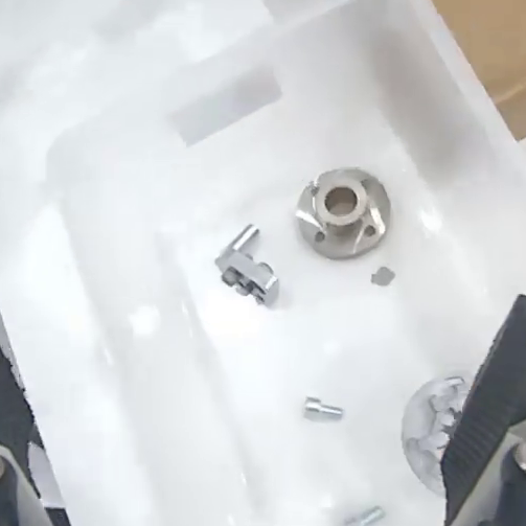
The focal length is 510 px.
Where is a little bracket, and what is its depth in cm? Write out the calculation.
Position in the image: (250, 267)
Edge pixels: (234, 239), (259, 302)
Size in pixels = √((259 − 234)² + (302 − 239)²) = 68 px
Real size ≈ 4.4 cm
Depth = focal length × real size / size in pixels = 510 × 4.4 / 68 = 33.0 cm
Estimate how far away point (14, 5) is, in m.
0.411
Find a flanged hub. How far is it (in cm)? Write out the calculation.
Position in the image: (335, 215)
Edge pixels: (298, 223), (389, 205)
Size in pixels = √((389 − 298)² + (223 − 205)²) = 93 px
Real size ≈ 5.7 cm
Depth = focal length × real size / size in pixels = 510 × 5.7 / 93 = 31.3 cm
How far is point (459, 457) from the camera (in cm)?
9.2
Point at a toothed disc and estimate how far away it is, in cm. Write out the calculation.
Position in the image: (425, 429)
Edge pixels: (417, 478), (442, 378)
Size in pixels = √((442 − 417)² + (478 − 378)²) = 103 px
Real size ≈ 5.7 cm
Depth = focal length × real size / size in pixels = 510 × 5.7 / 103 = 28.2 cm
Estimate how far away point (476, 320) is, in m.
0.288
